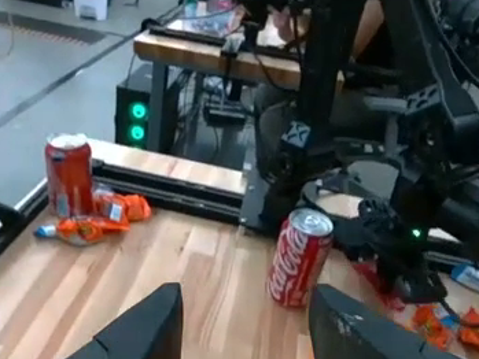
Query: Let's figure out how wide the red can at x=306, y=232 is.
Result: about 61 mm
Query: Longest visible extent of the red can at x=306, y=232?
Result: about 131 mm
